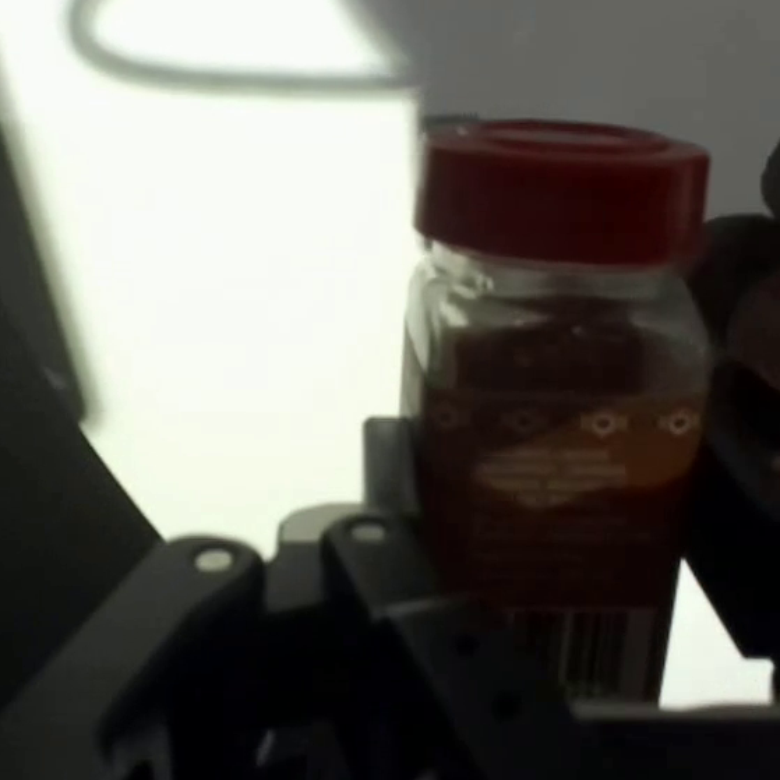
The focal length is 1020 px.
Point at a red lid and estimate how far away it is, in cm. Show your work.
Pixel: (558, 191)
Edge pixels: (420, 180), (704, 204)
Span in the image = sqrt((704 - 420)^2 + (204 - 180)^2) = 285 px
Real span: about 4.0 cm
Distance = focal length * real span / span in the image = 1020 * 4.0 / 285 = 14.3 cm
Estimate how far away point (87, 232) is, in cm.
26.4
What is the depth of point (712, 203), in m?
0.236
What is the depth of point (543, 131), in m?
0.166
